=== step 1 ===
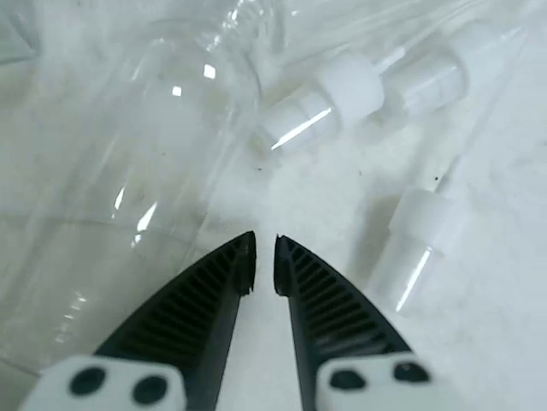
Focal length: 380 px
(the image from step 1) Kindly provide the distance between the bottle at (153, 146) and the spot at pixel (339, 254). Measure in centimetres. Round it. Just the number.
8
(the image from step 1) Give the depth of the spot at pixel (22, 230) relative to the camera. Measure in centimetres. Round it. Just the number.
13
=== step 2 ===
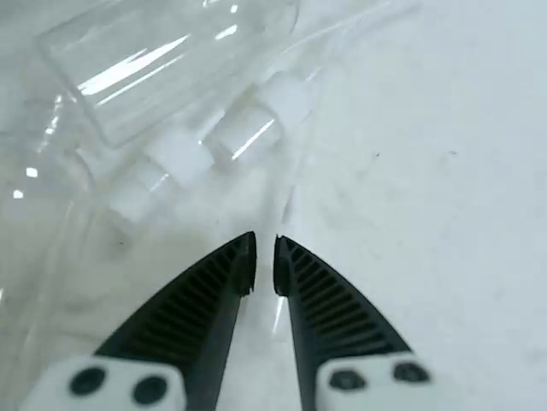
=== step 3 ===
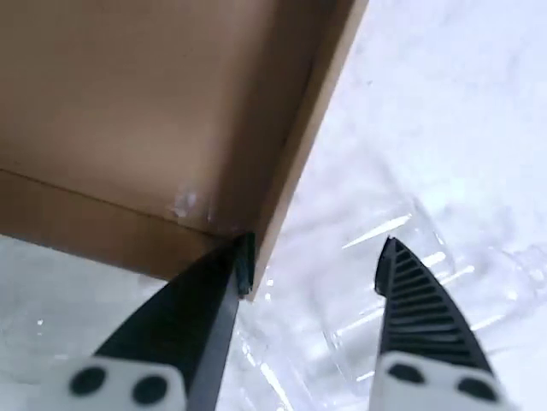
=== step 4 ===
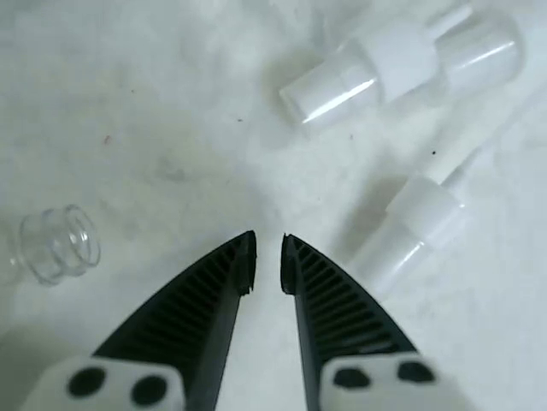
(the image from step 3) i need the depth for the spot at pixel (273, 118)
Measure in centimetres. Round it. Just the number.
18
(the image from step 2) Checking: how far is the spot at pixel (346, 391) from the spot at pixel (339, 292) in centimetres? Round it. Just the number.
3
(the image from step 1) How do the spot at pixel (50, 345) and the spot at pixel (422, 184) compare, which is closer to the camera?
spot at pixel (50, 345)
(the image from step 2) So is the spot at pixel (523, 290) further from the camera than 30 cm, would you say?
No.
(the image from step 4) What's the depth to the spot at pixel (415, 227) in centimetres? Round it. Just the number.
13
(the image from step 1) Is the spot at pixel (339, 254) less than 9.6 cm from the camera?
No.
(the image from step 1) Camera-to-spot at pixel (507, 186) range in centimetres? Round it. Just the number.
16
